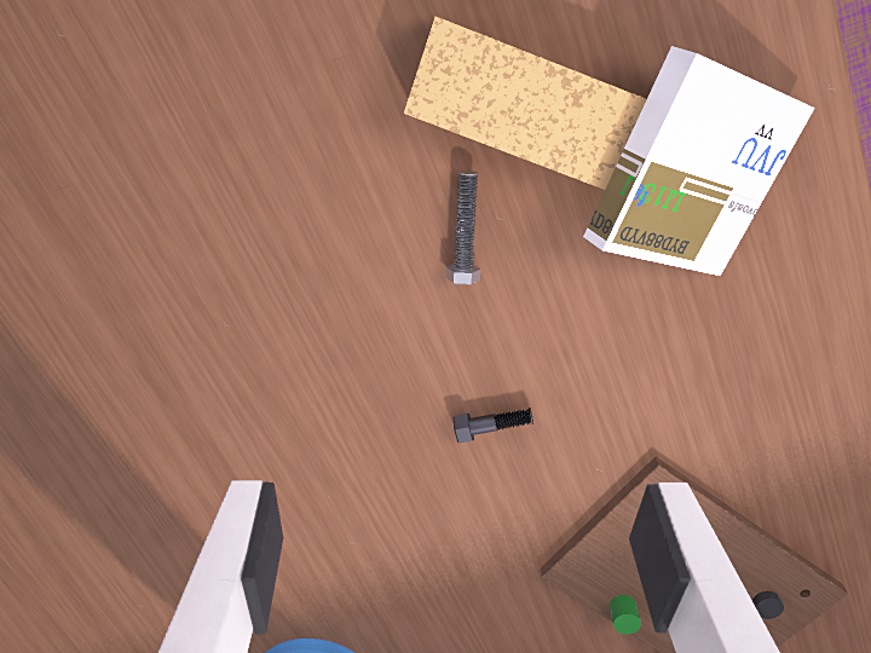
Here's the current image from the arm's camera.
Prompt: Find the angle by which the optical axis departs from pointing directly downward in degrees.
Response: 23

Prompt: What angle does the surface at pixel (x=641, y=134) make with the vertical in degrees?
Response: 30

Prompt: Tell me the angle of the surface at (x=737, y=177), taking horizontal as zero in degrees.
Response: 30

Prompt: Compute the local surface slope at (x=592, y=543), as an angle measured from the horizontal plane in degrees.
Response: 0

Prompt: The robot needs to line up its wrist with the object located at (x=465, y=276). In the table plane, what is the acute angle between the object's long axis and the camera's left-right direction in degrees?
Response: 88

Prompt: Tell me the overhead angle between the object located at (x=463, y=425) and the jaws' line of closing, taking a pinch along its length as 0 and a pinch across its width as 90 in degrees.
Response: 16

